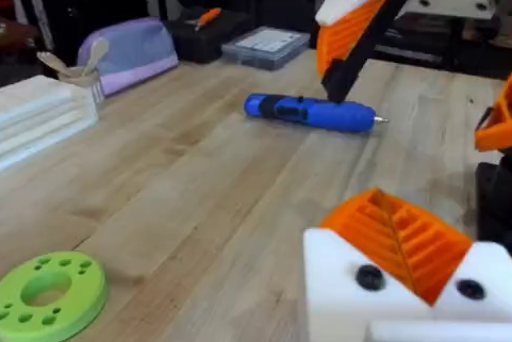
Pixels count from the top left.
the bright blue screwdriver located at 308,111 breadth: 4cm.
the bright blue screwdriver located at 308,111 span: 23cm.
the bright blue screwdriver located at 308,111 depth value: 60cm.
